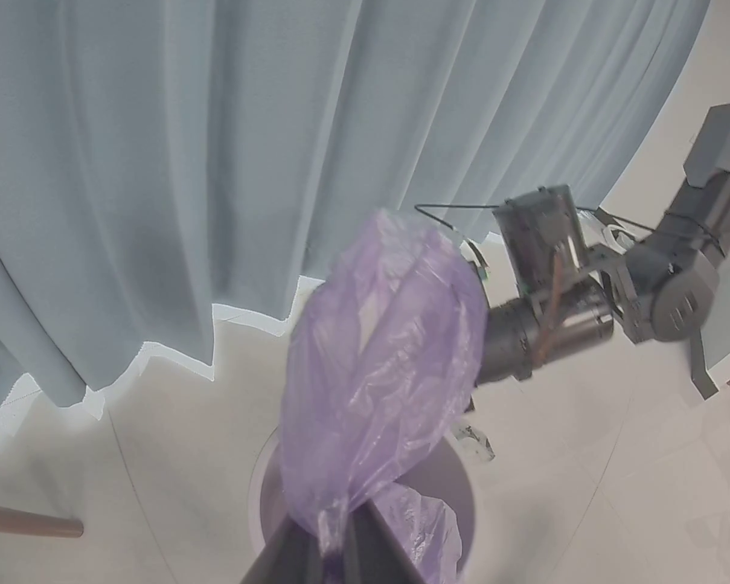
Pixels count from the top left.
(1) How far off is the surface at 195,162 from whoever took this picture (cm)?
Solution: Roughly 31.0 cm from the viewpoint.
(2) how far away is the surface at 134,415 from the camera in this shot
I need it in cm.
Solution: Roughly 40.5 cm from the viewpoint.
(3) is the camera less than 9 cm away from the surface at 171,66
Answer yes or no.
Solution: no
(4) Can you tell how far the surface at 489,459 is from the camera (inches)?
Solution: It's about 21.4 in away.
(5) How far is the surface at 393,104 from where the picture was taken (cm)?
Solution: Close to 45.2 cm.
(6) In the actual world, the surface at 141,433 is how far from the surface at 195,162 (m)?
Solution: I get 0.417 m.
